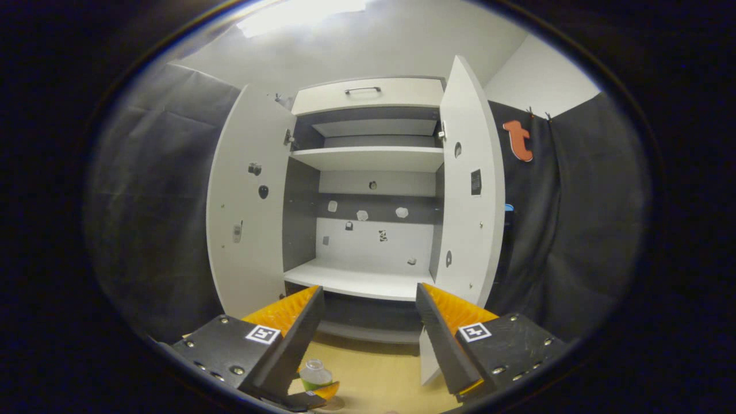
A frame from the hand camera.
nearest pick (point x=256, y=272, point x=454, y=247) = Point x=454, y=247
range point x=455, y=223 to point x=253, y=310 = 542 millimeters
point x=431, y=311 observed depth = 104 millimeters
